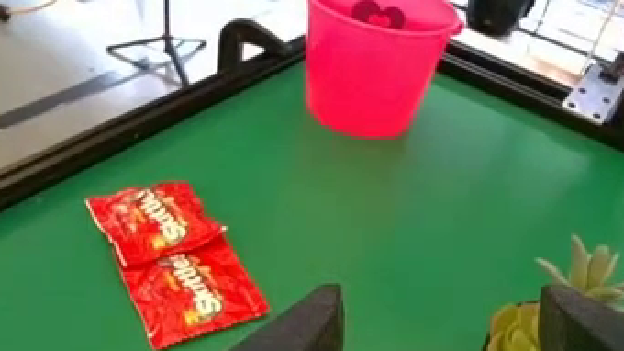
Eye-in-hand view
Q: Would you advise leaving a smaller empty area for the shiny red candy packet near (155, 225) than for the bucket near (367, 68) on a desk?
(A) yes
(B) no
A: A
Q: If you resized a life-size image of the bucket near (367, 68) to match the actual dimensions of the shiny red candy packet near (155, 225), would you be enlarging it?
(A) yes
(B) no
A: B
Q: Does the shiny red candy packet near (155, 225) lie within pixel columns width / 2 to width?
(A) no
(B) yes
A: A
